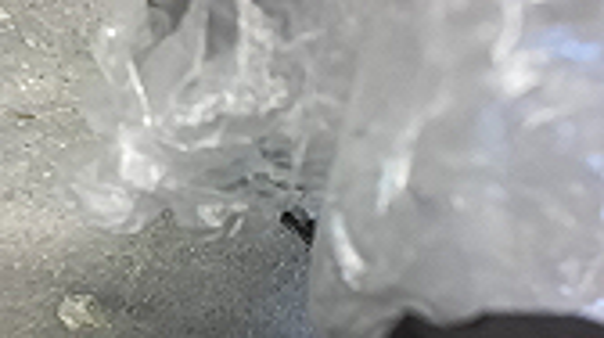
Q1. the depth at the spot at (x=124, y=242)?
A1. 18.0 centimeters

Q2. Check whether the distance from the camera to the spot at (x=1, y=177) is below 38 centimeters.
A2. yes

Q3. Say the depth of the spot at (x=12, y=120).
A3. 15.7 centimeters

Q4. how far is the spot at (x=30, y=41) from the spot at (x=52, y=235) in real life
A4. 9.6 centimeters

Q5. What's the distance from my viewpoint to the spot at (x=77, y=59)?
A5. 16.4 centimeters

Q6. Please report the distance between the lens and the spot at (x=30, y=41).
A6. 15.6 centimeters

